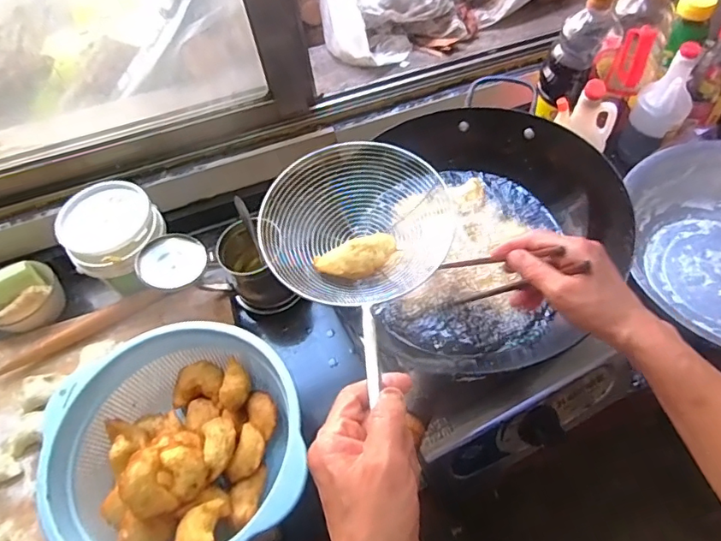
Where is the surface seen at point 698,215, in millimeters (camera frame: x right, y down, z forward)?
(573, -93, 802)

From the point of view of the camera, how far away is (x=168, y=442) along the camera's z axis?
1.946 feet

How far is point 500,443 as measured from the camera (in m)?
0.595

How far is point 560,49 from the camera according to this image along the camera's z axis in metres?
0.779

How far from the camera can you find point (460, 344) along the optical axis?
561mm

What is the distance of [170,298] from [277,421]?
0.279 m

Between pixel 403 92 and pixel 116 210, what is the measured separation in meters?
0.491

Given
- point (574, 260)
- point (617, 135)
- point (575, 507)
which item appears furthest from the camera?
point (617, 135)

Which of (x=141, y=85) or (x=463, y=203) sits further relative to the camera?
(x=141, y=85)

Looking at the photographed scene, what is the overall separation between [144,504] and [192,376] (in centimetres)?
17.1

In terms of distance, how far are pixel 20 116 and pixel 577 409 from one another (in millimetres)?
1184

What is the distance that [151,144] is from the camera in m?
0.818

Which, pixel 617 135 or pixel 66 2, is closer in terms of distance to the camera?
pixel 617 135

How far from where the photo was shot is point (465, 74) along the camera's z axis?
87.9cm

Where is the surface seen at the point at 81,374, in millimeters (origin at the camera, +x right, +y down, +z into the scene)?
(-327, 123, 638)

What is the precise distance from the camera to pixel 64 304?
2.702 ft

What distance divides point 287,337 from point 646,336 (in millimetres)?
525

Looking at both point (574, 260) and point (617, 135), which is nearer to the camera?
point (574, 260)

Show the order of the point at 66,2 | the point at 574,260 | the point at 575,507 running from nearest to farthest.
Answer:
the point at 574,260 → the point at 575,507 → the point at 66,2

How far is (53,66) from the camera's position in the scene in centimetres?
110.7

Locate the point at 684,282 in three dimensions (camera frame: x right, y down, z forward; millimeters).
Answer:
(515, 20, 755)

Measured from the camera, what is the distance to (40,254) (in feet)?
2.798

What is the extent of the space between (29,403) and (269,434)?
347mm
